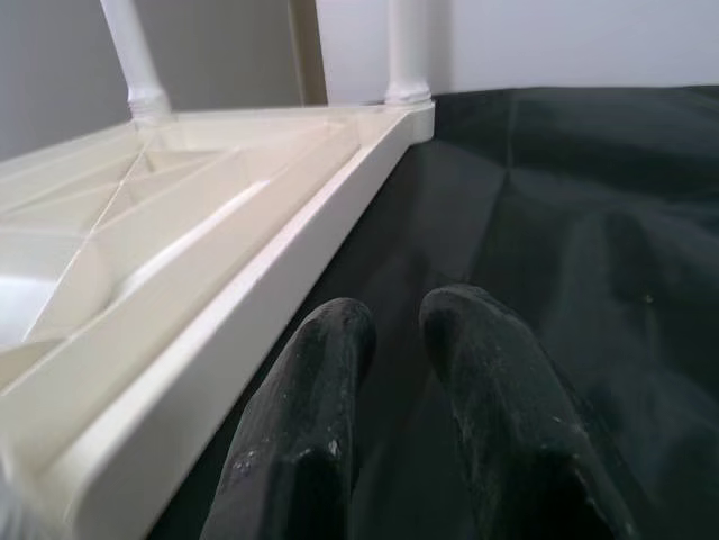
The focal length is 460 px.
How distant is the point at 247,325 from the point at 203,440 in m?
0.042

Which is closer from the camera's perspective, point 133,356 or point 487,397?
point 487,397

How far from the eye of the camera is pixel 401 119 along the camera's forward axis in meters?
0.394

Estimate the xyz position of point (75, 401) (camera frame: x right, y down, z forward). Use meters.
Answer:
(-0.079, 0.038, 0.127)

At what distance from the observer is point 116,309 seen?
5.98 inches

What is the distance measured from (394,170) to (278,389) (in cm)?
33.0

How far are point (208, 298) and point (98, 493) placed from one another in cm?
8.3

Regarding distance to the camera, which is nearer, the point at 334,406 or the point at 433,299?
the point at 334,406

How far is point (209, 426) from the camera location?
0.150m

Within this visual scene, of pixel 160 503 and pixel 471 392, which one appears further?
pixel 160 503

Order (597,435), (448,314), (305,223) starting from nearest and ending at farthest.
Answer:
(597,435) → (448,314) → (305,223)

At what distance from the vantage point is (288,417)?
0.203 ft

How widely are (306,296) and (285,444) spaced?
162 mm

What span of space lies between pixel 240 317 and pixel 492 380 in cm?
11.6

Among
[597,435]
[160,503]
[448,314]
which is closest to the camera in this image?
[597,435]

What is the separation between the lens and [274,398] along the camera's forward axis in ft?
0.216

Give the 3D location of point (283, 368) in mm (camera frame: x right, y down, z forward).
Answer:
(-12, 16, 72)

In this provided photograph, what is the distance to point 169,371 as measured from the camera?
133 mm

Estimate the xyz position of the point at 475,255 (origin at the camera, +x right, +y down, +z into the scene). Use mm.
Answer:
(62, -4, 244)

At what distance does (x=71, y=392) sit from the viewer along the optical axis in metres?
0.127

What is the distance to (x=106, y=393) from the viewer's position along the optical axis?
0.135 m

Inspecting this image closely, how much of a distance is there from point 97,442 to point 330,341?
0.081 meters

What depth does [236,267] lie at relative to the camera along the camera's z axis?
20.4 centimetres
